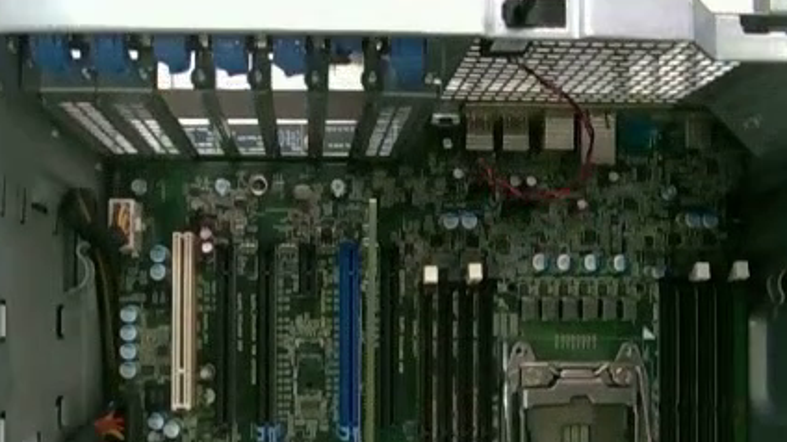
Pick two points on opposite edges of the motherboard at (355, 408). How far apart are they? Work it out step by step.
Actual span ≈ 30.7 cm
Opposite edges: (137, 411), (742, 403)
Span in the image = √((742 - 137)² + (411 - 403)²) = 605 px
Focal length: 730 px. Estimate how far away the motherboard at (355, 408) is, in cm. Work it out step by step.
Depth = focal length × actual span / span in the image = 730 × 30.7 / 605 = 37.0 cm
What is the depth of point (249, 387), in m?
0.366
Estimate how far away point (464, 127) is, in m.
0.364
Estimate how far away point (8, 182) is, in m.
0.252
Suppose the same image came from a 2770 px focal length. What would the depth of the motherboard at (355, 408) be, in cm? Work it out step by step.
Depth = focal length × actual span / span in the image = 2770 × 30.7 / 605 = 140.6 cm
